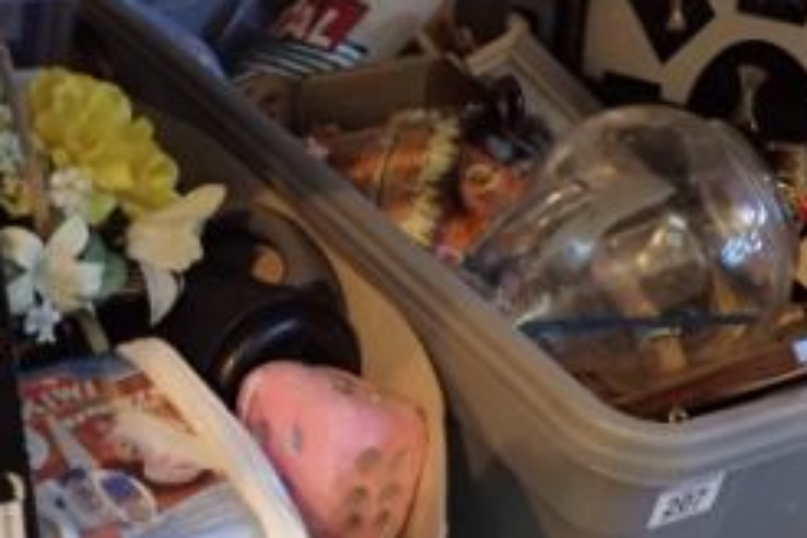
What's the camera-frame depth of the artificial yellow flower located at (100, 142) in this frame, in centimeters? The camera is 88.6 centimeters from the artificial yellow flower located at (100, 142).
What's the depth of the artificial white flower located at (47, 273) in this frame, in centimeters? Depth: 86.1 centimeters.
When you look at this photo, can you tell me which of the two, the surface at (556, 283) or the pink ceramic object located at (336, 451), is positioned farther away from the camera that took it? The surface at (556, 283) is further.
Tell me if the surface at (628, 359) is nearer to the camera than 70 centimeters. no
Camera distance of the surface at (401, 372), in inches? The surface at (401, 372) sits about 34.6 inches away.
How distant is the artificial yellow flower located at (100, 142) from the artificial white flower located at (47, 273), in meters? Approximately 0.065 meters.
